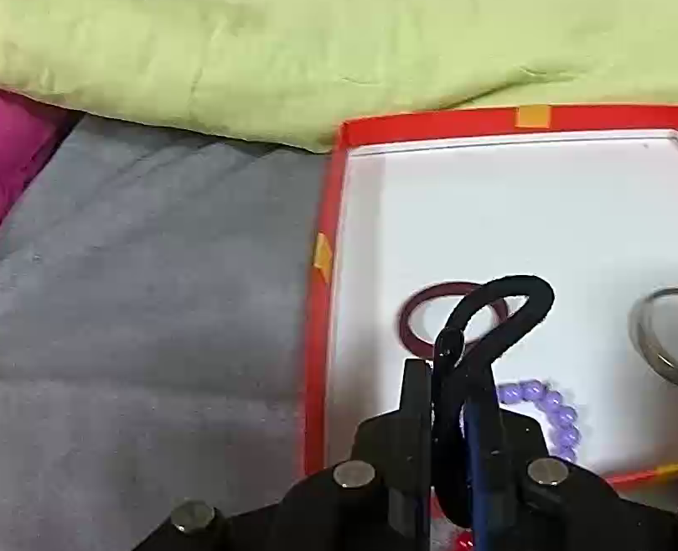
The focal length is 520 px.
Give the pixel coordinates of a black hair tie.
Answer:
(498, 311)

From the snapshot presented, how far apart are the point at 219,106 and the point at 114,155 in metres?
0.122

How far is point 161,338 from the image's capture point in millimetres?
273

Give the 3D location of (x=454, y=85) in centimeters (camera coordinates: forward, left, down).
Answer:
(35.0, -8.1, -13.8)

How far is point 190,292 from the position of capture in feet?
0.972

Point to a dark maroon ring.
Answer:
[414,315]

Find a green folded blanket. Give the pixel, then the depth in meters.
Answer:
(354, 43), 0.351 meters

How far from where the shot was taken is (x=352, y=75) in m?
0.347

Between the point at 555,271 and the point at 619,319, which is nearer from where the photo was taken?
the point at 619,319

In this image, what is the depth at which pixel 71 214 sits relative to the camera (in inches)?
14.47

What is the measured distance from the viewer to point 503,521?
7.2 centimetres

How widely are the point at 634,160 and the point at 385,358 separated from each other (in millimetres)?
235

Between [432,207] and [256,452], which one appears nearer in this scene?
[256,452]

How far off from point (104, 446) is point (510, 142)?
12.76 inches

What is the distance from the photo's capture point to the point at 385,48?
351mm

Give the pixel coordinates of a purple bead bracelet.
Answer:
[556,411]

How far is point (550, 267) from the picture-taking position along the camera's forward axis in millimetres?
261

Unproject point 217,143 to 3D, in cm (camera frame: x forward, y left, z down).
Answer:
(40.0, 10.1, -10.3)

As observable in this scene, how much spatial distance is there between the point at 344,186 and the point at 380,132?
0.055 meters

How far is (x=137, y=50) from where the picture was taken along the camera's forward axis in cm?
33.6

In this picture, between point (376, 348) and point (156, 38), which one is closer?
point (376, 348)
